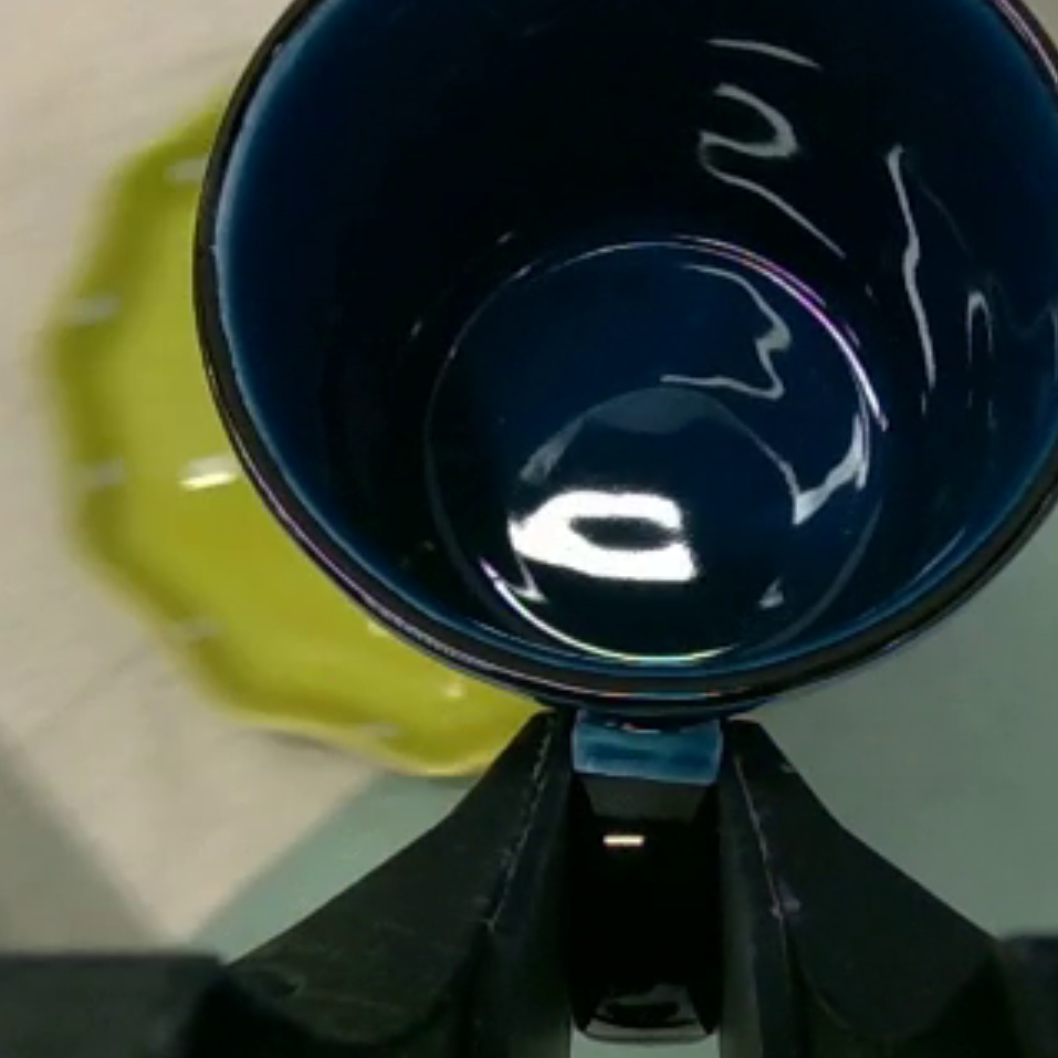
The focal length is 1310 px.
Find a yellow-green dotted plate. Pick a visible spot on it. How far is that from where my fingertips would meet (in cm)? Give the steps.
Where the fingertips would meet: at (642, 741), depth ≈ 14.9 cm
Yellow-green dotted plate: at (170, 515), depth ≈ 31.7 cm
Forward = object depth - fingertip depth = 31.7 - 14.9 = 16.8 cm
Right of the fingertips ≈ -11.5 cm
Down from the fingertips ≈ -3.1 cm
Distance = sqrt(forward^2 + right^2 + down^2) = sqrt(16.8^2 + (-11.5)^2 + (-3.1)^2) = 20.6 cm
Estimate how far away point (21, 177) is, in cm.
33.8
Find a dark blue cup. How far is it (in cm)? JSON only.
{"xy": [658, 233], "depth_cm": 16.6}
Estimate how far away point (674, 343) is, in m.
0.166
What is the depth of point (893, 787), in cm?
32.3
